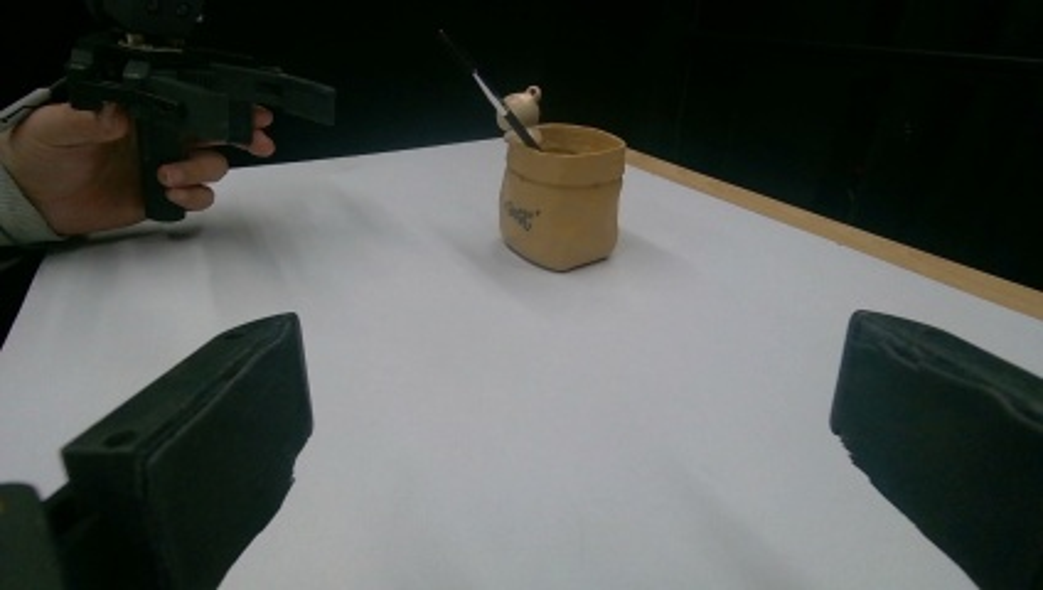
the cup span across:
0.074 meters.
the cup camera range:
0.316 meters.
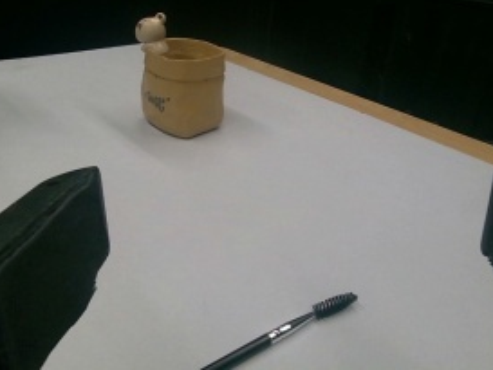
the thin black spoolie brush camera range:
0.210 meters.
